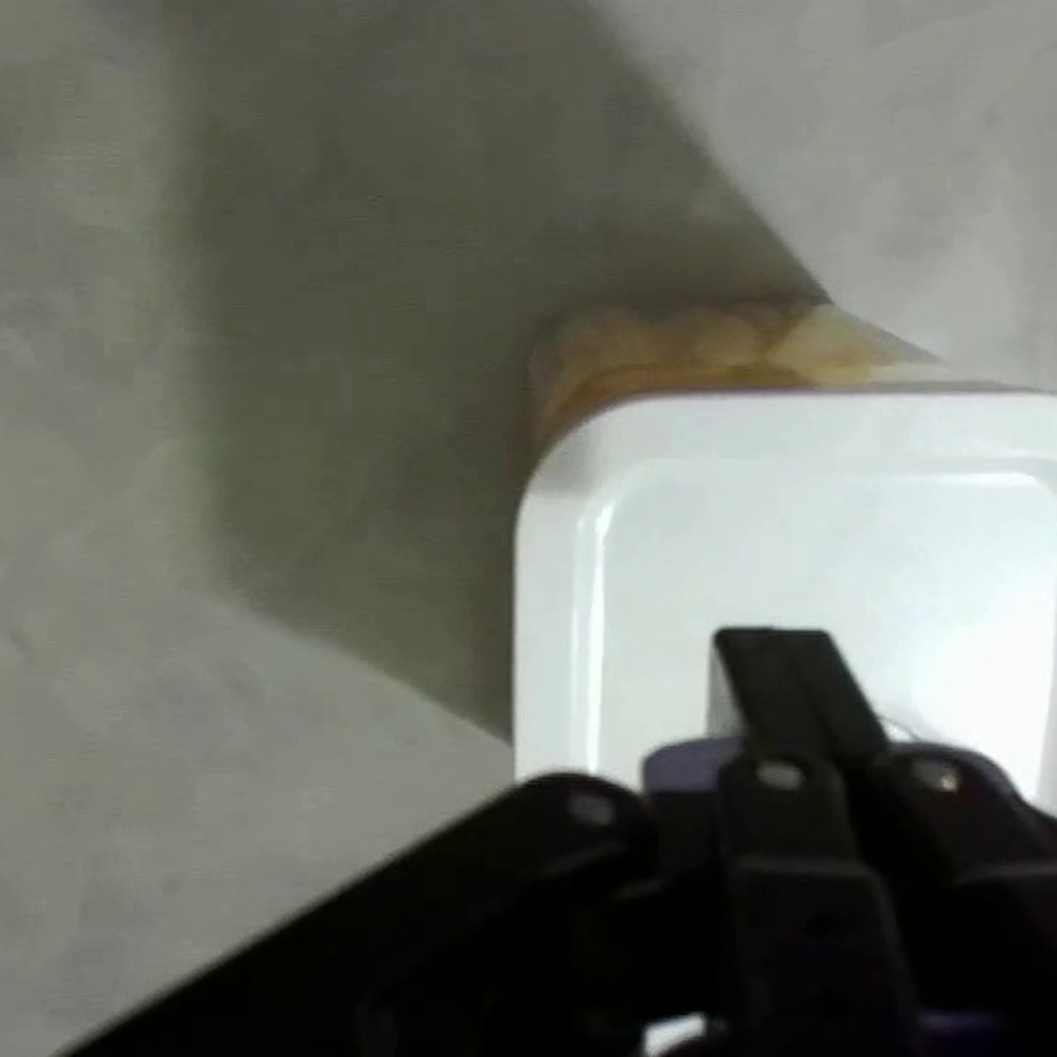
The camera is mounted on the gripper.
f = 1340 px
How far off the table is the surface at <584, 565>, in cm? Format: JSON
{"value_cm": 16.3}

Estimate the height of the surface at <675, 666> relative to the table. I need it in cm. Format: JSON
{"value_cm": 16.2}

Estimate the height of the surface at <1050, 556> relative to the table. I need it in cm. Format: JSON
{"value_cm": 16.1}

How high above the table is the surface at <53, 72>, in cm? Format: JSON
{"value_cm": 0.0}

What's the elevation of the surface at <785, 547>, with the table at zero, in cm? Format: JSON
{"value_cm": 16.1}

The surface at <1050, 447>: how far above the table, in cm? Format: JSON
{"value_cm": 16.1}

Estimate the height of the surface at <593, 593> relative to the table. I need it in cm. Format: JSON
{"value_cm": 16.3}

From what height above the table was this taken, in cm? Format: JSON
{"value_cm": 37.2}

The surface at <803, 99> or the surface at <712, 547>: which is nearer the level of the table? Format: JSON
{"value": "surface at <803, 99>"}

